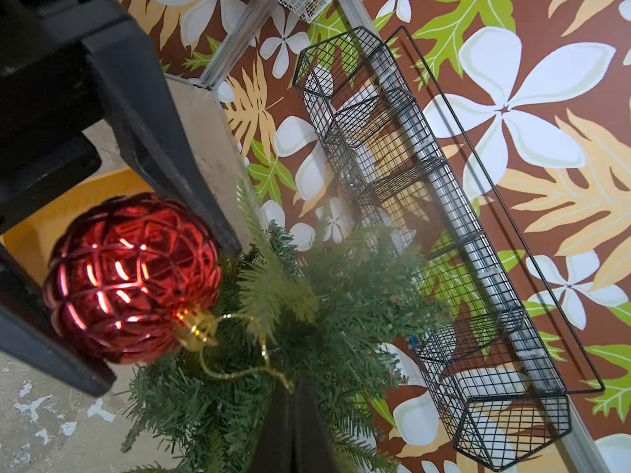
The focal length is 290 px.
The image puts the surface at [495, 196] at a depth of 46.8 centimetres.
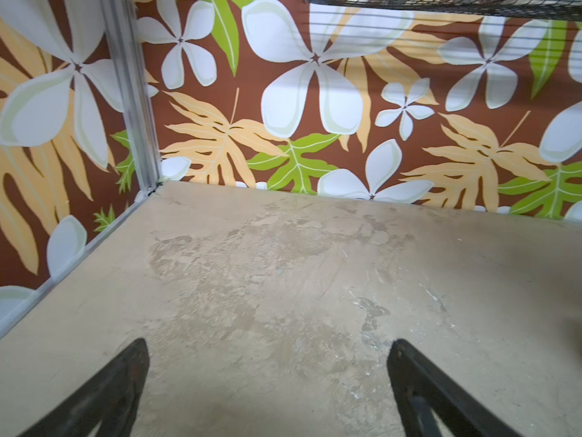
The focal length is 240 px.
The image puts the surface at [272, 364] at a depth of 21.5 centimetres.
